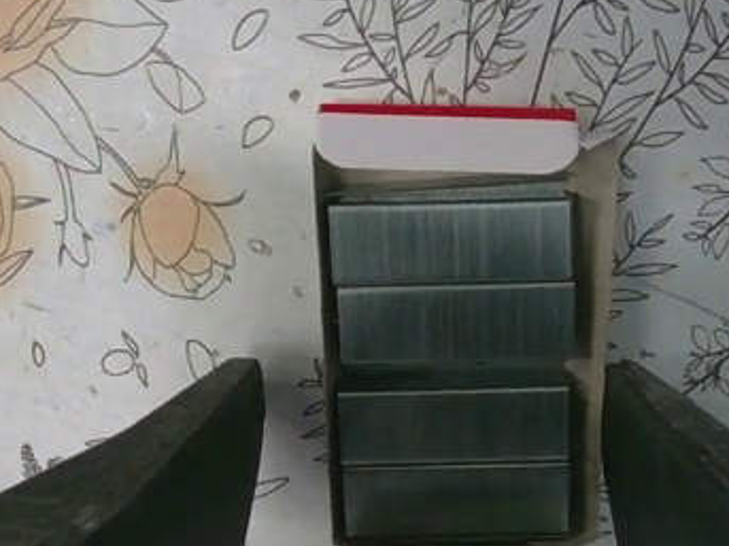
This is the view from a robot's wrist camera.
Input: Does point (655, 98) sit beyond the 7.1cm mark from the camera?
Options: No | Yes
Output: Yes
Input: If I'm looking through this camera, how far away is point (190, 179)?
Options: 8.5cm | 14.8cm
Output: 14.8cm
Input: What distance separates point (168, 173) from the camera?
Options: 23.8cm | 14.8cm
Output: 14.8cm
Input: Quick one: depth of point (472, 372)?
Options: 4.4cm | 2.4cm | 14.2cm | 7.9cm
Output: 14.2cm
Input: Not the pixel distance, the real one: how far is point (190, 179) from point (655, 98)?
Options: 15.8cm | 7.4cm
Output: 7.4cm
